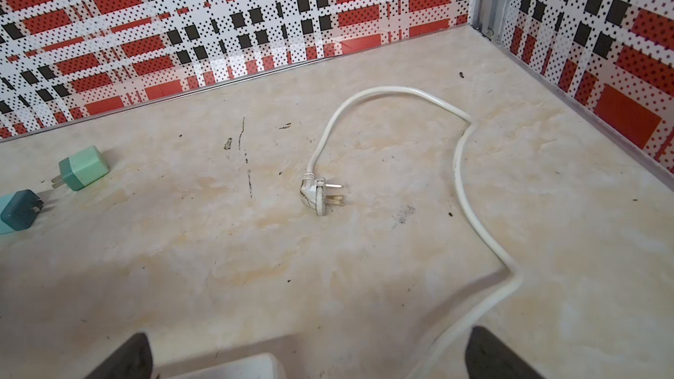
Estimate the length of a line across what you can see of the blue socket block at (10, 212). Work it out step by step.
Real span ≈ 4.3 cm
Opposite edges: (5, 195), (16, 230)
Span in pixels = √((16 − 5)² + (230 − 195)²) = 37 px
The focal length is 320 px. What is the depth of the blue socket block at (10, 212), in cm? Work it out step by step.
Depth = focal length × real span / span in pixels = 320 × 4.3 / 37 = 37.2 cm
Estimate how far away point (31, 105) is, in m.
0.567
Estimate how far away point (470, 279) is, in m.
0.232
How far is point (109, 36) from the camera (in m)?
0.511
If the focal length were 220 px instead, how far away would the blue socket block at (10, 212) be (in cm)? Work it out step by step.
Depth = focal length × real span / span in pixels = 220 × 4.3 / 37 = 25.6 cm
